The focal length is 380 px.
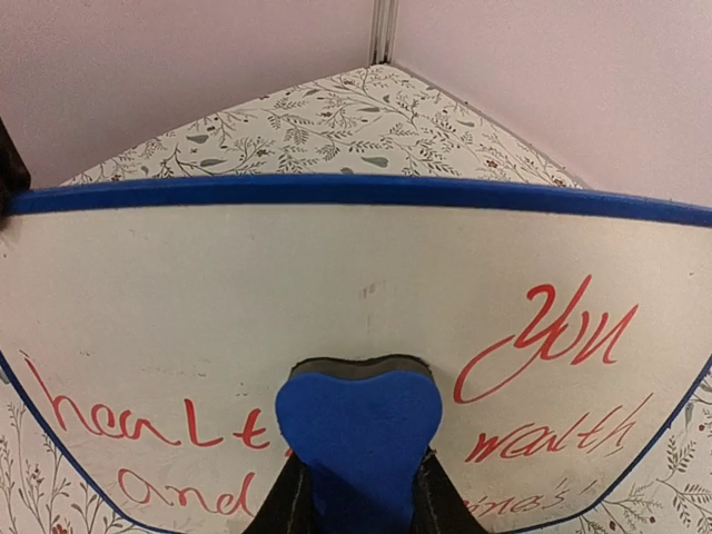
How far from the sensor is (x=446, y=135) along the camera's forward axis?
463 millimetres

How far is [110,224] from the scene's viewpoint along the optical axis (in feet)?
0.241

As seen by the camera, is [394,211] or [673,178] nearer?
[394,211]

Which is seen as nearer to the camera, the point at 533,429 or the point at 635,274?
the point at 635,274

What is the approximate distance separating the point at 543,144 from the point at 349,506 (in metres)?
0.534

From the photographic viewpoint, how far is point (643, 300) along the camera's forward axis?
0.089m

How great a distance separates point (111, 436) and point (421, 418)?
0.121m

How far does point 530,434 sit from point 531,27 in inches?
19.60

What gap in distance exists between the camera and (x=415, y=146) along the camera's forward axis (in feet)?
1.444

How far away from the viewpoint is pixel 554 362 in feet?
0.320

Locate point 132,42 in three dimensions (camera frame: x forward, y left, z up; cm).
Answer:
(37.0, 29.0, 28.6)

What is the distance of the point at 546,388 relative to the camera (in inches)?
4.08

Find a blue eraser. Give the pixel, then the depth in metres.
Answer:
(358, 428), 0.078 metres

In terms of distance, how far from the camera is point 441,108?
50.6cm

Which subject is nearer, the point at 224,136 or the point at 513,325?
the point at 513,325

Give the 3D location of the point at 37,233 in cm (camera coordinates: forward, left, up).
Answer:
(7.3, 8.2, 0.8)

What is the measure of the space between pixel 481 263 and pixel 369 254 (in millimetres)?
25

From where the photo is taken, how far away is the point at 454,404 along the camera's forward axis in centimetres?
10.3
